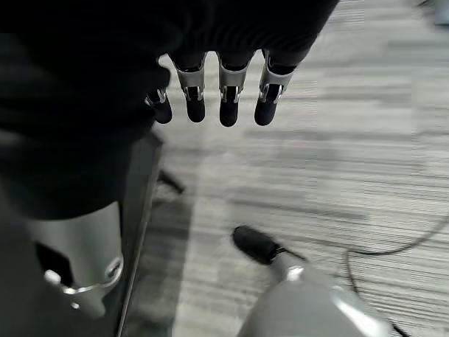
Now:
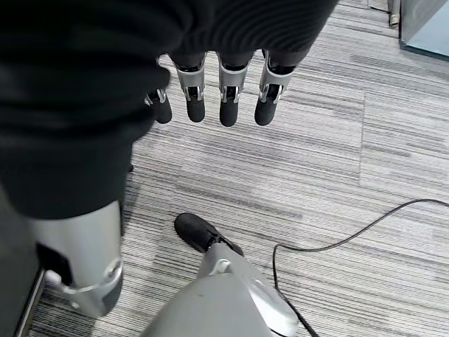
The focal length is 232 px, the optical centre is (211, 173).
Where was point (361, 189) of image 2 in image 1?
[430, 178]
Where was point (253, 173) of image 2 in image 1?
[303, 178]
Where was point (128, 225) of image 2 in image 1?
[186, 242]
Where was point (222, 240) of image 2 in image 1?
[285, 250]
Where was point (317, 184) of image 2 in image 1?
[377, 180]
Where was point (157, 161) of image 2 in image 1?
[203, 179]
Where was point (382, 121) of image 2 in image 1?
[436, 103]
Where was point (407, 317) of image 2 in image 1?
out of view
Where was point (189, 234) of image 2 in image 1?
[249, 247]
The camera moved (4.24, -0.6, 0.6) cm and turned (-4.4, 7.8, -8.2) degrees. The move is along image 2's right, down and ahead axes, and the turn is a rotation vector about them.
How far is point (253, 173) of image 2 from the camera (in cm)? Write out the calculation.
Same point in image 1: (303, 178)
Lens distortion: small
Without the rotation = (303, 178) rotated by (4.4, -7.8, 8.2) degrees = (268, 171)
Shift in x = 268 - 253 = 15 px
Pixels from centre = 268 - 211 = 57 px
Depth = (focal length * move right - pixels from centre * move ahead) / shift = (232 * 4.24 - 57 * 0.6) / 15 = (983.68 - 34.2) / 15 = 949.48 / 15 = 63.3 cm
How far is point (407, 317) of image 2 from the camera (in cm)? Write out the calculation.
Same point in image 1: out of view, so can't triangulate
Estimated depth: about 52.9 cm
